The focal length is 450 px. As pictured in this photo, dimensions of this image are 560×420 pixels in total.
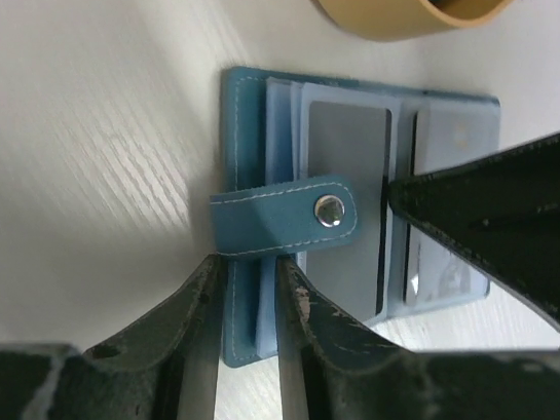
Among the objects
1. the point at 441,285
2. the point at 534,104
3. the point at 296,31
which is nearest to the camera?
the point at 296,31

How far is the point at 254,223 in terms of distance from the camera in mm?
136

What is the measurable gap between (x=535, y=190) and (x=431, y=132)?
5.3 cm

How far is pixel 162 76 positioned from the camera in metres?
0.131

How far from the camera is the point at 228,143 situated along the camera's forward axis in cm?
14.3

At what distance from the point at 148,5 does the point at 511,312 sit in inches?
10.33

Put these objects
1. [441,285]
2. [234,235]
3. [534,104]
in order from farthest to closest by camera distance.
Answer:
[534,104] > [441,285] > [234,235]

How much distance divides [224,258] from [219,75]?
59mm

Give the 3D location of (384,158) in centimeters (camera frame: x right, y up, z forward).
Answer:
(4.1, 2.0, 17.9)

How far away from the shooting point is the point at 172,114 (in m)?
0.134

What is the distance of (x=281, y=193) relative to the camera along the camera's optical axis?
5.34 inches

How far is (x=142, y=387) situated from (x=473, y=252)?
0.458 feet

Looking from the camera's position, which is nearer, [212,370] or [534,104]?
[212,370]

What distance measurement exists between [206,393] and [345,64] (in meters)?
0.129

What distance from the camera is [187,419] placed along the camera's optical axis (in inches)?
2.81

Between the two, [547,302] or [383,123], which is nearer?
[547,302]

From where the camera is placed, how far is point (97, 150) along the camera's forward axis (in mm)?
123

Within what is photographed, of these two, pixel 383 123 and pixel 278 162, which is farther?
pixel 383 123

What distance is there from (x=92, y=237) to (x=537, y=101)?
0.823 ft

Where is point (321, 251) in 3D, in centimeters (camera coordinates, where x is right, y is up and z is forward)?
(1.5, -1.5, 16.7)

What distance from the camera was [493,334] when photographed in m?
0.268

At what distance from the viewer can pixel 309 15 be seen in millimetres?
159

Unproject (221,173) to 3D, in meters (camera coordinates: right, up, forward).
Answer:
(-0.020, 0.012, 0.147)
